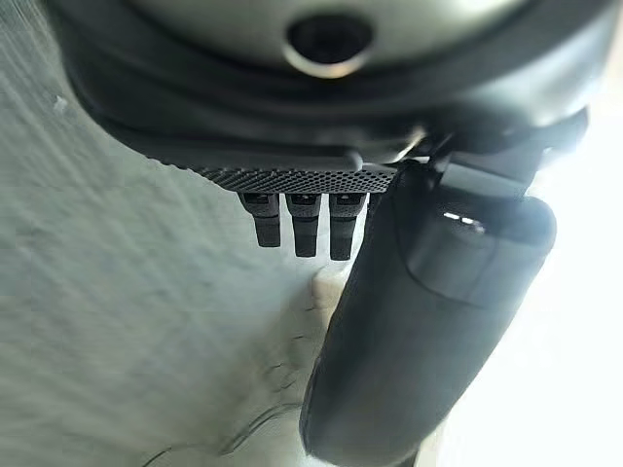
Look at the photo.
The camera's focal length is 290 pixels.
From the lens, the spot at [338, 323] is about 74 mm away.
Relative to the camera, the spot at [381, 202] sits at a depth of 64 mm.
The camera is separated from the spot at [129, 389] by 745 mm.
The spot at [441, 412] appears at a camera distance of 71 mm.
